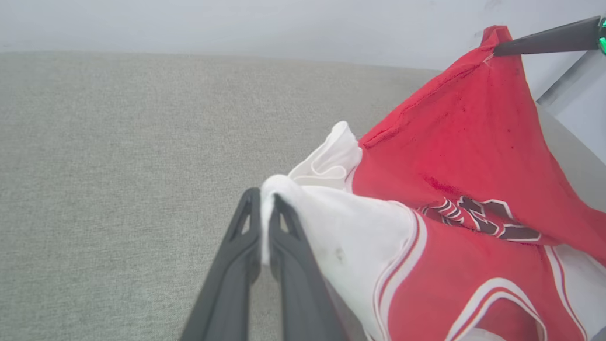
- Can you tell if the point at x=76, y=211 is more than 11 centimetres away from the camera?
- Yes
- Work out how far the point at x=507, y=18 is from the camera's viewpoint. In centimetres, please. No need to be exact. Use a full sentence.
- The depth of the point at x=507, y=18 is 78 centimetres.
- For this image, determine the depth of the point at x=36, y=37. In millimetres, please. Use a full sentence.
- Along the camera's viewing axis, the point at x=36, y=37 is 485 millimetres out.
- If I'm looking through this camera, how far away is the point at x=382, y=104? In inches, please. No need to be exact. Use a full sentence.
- The camera is separated from the point at x=382, y=104 by 17 inches.
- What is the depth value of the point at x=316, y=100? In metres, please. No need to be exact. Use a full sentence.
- From where the picture was taken, the point at x=316, y=100 is about 0.40 metres away.
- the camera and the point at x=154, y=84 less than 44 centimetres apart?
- Yes
